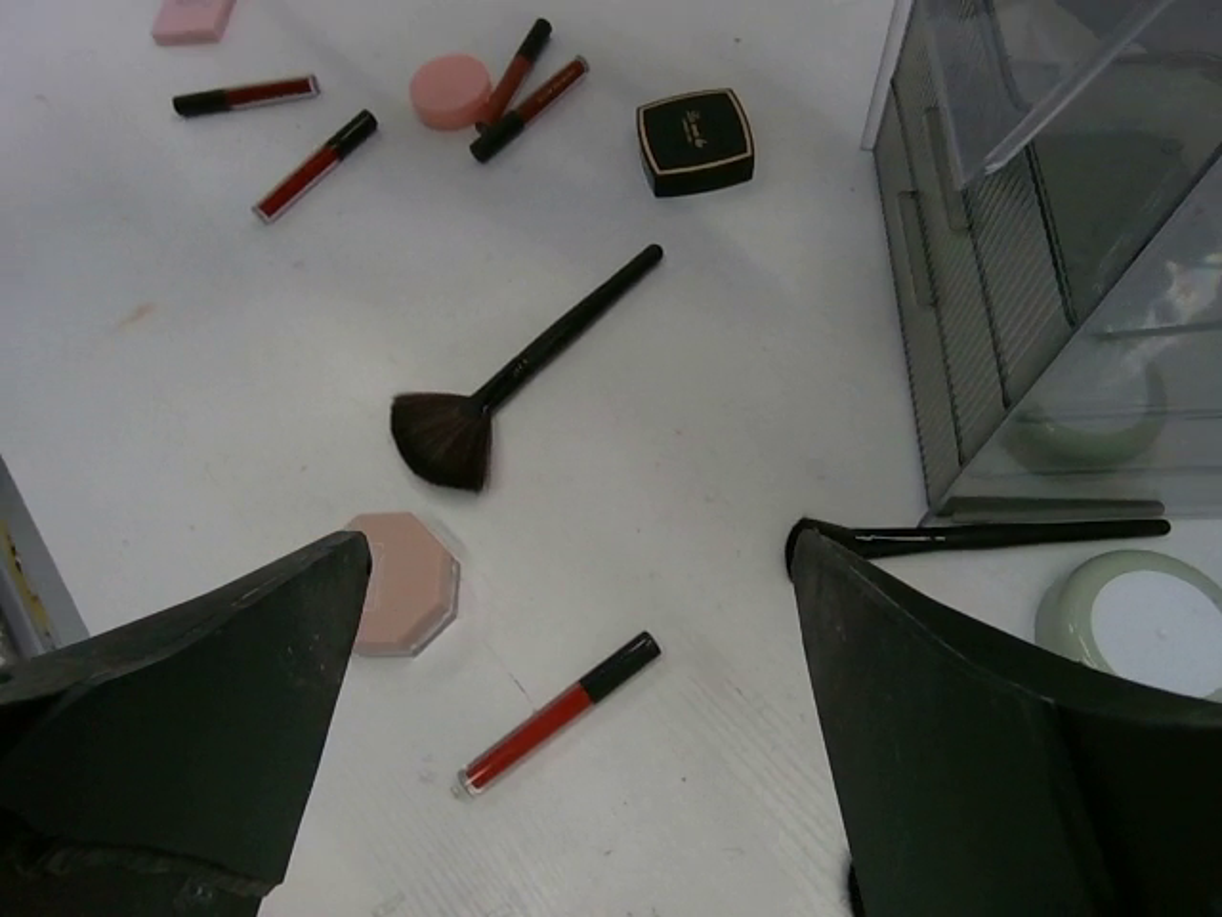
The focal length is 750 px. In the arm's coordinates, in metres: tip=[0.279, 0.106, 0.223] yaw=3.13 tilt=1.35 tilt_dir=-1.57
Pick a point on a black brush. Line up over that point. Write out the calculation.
Black brush: at (443, 430)
Where the gripper would land: (631, 715)
Offset right in the image: about -0.098 m
Offset up in the image: about 0.142 m
Image right, in the arm's axes = (cos(yaw), sin(yaw)) = (cos(3.13), sin(3.13)) = (-1.000, 0.012)
Image up, in the arm's axes = (-sin(yaw), cos(yaw)) = (-0.012, -1.000)
Move = offset right * image right + offset up * image up = -0.098 * (-1.000, 0.012) + 0.142 * (-0.012, -1.000) = (0.096, -0.143) m
Goal = tip + move = (0.279, 0.106) + (0.096, -0.143) = (0.375, -0.037) m
Length of the move = sqrt(0.096^2 + (-0.143)^2) = 0.172 m
Lined up before the move (within 0.02 m)? 0.172 >= 0.02, so no
